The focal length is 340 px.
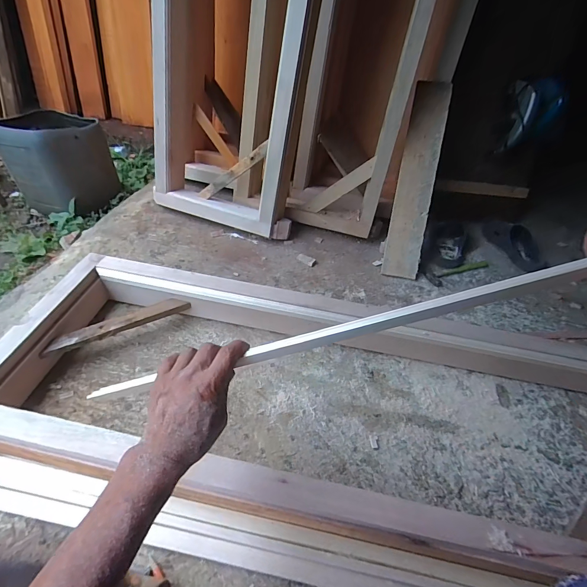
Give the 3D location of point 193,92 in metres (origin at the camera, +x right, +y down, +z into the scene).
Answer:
(-0.359, -0.719, 1.210)

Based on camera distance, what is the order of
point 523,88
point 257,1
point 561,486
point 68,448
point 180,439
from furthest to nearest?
point 523,88 → point 257,1 → point 561,486 → point 68,448 → point 180,439

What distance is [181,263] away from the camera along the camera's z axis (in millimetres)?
1019

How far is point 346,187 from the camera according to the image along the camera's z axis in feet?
3.618

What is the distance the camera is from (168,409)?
0.349m

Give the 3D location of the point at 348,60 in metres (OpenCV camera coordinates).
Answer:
(0.203, -0.854, 1.240)

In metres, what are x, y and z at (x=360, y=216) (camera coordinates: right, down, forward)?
(0.223, -0.257, 1.123)

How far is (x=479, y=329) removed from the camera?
858 mm

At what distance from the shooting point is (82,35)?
1631 mm

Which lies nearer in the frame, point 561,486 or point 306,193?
point 561,486

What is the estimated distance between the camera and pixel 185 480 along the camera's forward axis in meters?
0.514

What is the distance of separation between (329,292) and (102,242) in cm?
71.4

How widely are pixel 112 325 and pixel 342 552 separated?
0.626 metres

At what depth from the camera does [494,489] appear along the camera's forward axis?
0.641 meters

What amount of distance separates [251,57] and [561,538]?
4.164ft

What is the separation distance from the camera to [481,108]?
119.6 centimetres

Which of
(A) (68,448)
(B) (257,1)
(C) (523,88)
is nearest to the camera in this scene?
(A) (68,448)

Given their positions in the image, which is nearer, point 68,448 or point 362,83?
point 68,448

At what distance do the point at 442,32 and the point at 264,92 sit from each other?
0.537 meters

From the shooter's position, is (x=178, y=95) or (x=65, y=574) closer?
(x=65, y=574)

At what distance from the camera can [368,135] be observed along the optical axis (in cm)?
126.2

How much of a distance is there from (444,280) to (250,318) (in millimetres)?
622

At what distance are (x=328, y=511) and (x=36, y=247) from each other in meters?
1.182
